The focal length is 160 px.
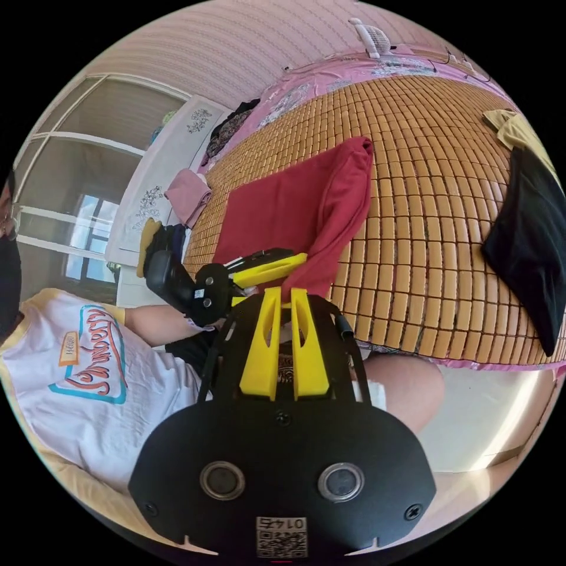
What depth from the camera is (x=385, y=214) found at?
0.200 metres

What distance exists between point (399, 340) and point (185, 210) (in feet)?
3.060

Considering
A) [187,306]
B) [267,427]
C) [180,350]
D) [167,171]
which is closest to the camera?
[267,427]

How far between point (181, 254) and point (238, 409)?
902 millimetres

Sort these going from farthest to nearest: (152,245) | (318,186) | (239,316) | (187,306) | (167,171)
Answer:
(167,171), (152,245), (318,186), (187,306), (239,316)

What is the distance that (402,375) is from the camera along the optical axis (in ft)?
0.484

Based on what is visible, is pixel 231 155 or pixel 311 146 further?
pixel 231 155

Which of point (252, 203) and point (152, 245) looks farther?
point (152, 245)

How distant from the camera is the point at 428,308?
0.507 ft

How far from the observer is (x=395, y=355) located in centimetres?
17.7

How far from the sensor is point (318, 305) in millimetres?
100

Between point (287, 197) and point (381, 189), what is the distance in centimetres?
17.2

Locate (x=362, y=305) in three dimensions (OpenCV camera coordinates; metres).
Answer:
(0.106, 0.023, 0.210)

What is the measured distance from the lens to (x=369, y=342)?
0.653 ft

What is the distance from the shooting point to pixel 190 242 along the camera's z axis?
0.730 m

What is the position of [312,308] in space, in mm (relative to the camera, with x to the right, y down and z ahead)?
(16, 12, 98)

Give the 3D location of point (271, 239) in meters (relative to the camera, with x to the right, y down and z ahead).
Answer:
(-0.027, -0.096, 0.310)

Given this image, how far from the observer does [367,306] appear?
20.6 cm

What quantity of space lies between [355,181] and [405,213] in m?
0.087

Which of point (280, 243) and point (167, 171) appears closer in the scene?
point (280, 243)

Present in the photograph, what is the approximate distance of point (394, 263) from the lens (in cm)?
18.9

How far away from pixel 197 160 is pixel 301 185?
1314 mm

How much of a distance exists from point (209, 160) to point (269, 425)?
4.626ft
